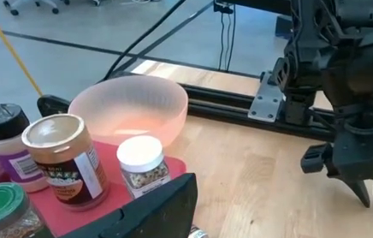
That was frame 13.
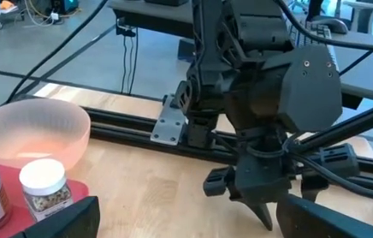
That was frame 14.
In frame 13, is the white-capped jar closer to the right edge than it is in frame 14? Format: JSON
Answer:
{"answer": "yes"}
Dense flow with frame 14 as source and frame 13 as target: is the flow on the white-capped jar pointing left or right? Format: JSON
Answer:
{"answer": "right"}
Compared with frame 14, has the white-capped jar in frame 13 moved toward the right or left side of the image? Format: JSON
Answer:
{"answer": "right"}
